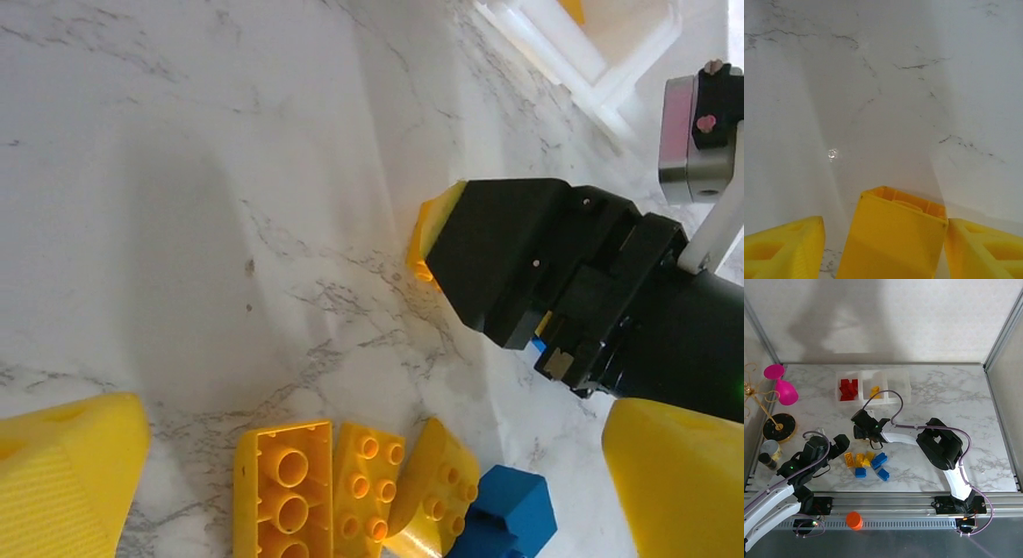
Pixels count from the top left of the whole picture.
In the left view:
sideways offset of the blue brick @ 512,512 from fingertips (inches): right 3
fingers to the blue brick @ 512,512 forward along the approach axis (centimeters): 7
